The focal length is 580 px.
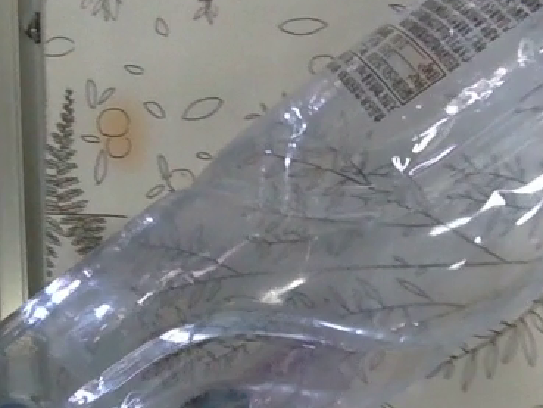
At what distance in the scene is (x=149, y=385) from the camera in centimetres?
9.9

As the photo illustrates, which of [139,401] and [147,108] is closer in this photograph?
[139,401]

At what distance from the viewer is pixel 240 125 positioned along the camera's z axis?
0.144 meters

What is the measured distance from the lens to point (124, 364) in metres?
0.100

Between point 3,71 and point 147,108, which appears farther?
point 3,71

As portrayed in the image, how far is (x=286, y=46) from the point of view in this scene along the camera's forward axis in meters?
0.141

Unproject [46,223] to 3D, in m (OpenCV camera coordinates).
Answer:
(-0.061, 0.005, 0.155)

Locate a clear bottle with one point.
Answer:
(383,237)

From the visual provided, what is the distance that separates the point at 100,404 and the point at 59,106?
8.6 cm

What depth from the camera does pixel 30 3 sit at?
171 millimetres

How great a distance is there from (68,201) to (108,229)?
0.046 ft

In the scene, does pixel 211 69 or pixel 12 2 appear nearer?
pixel 211 69

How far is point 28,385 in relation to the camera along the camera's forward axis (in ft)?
0.336

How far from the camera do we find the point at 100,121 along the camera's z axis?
0.497ft

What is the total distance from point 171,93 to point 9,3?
68 millimetres

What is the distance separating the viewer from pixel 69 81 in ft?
0.503

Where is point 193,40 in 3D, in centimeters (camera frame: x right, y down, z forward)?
(-2.0, -4.2, 14.6)
